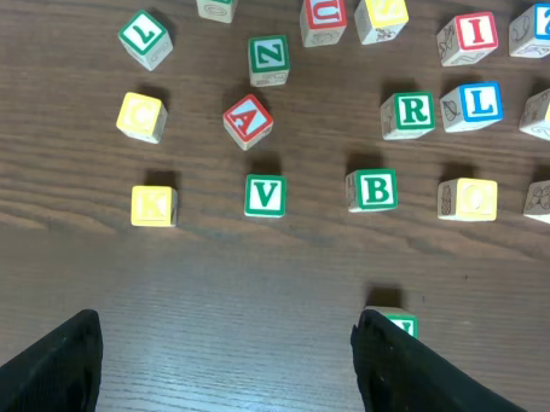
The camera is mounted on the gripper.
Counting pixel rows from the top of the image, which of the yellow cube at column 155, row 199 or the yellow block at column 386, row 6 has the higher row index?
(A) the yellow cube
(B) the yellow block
(A) the yellow cube
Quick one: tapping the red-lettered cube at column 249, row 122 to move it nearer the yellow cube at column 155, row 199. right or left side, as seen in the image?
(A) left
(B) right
(B) right
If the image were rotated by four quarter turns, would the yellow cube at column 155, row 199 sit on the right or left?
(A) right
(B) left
(B) left
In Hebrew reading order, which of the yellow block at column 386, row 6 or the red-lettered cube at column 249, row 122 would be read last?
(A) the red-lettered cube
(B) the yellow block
(A) the red-lettered cube
